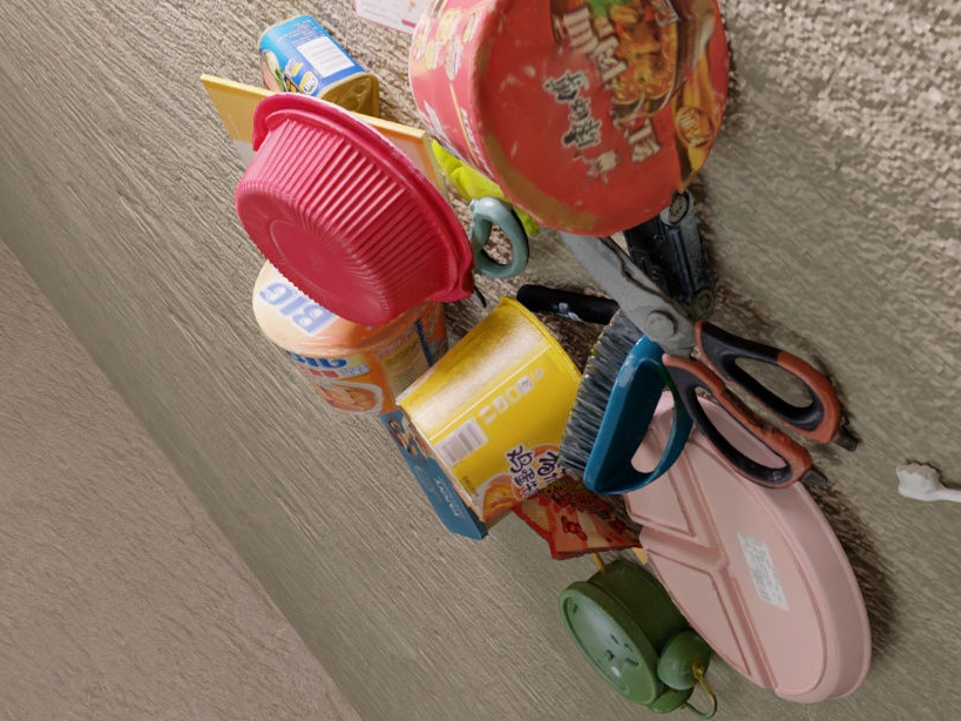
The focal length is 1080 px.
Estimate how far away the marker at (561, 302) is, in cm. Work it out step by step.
Opposite edges: (516, 294), (615, 312)
True span across the view ≈ 6.8 cm
Span in pixels = √((615 - 516)² + (312 - 294)²) = 101 px
Depth = focal length × true span / span in pixels = 1080 × 6.8 / 101 = 72.7 cm
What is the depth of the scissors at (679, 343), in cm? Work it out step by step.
Opposite edges: (564, 439), (853, 439)
True span across the view ≈ 15.7 cm
Span in pixels = 853 - 564 = 289 px
Depth = focal length × true span / span in pixels = 1080 × 15.7 / 289 = 58.7 cm
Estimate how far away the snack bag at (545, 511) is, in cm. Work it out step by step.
Opposite edges: (422, 482), (637, 535)
True span across the view ≈ 17.8 cm
Span in pixels = √((637 - 422)² + (535 - 482)²) = 221 px
Depth = focal length × true span / span in pixels = 1080 × 17.8 / 221 = 87.0 cm
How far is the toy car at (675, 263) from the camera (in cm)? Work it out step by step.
Opposite edges: (671, 201), (710, 316)
True span across the view ≈ 6.8 cm
Span in pixels = √((710 - 671)² + (316 - 201)²) = 121 px
Depth = focal length × true span / span in pixels = 1080 × 6.8 / 121 = 60.7 cm
